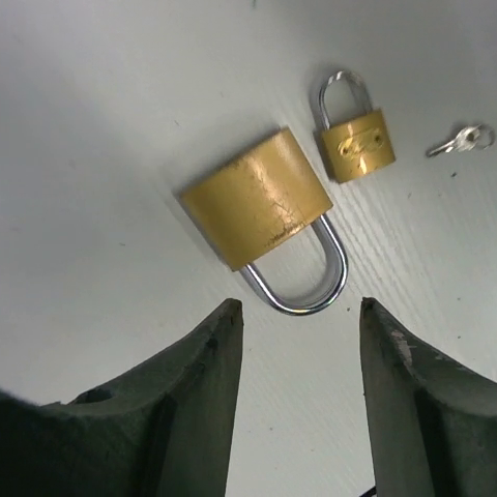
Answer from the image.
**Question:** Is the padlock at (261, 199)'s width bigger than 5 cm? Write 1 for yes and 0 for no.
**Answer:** 1

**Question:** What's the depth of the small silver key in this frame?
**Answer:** 27.6 cm

